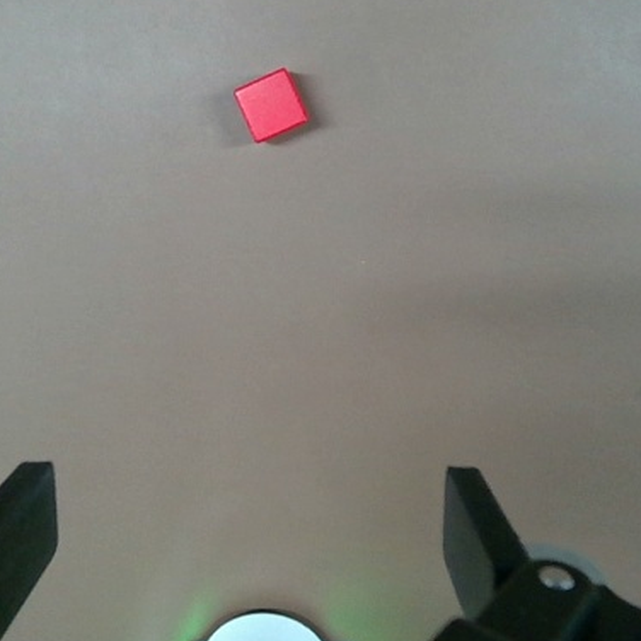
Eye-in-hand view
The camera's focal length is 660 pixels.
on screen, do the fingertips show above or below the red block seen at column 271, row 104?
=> In the camera image, the fingertips are below the red block seen at column 271, row 104.
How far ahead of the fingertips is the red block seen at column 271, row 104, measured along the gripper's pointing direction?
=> Looks like 0.410 m.
